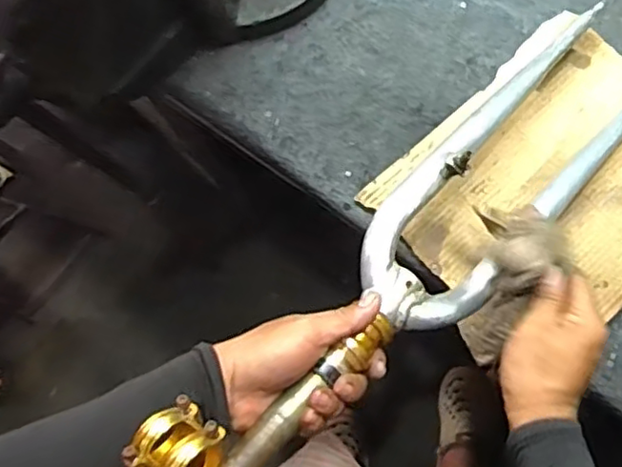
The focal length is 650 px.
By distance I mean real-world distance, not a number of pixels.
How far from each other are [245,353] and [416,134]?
328mm

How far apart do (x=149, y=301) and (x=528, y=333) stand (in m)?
1.289

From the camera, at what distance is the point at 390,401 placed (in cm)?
138.9

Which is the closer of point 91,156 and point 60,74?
point 60,74

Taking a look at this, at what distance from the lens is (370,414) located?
138.4 centimetres

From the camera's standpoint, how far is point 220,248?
1.646 metres

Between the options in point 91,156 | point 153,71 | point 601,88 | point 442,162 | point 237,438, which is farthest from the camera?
point 91,156

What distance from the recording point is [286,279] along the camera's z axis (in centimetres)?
164.6

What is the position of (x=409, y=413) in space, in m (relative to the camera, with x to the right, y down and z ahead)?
(0.220, 0.393, 1.392)

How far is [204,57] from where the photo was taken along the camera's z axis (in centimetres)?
74.4

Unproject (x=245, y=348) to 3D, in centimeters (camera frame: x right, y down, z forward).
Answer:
(-4.5, 8.7, 50.7)

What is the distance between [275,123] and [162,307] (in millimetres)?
1015

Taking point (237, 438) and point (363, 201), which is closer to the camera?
point (237, 438)

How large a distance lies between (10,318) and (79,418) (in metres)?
1.259

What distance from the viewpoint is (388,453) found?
1.387 m

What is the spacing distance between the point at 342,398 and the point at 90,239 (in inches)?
47.45

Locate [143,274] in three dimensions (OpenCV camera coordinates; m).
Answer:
(-0.374, 0.098, 1.636)

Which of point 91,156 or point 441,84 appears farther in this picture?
point 91,156

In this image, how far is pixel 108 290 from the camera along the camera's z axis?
1.625m

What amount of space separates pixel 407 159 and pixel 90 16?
0.314m

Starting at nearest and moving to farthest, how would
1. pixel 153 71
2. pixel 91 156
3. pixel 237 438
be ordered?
pixel 237 438 → pixel 153 71 → pixel 91 156

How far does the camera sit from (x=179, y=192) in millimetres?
1623

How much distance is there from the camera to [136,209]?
166.5 centimetres
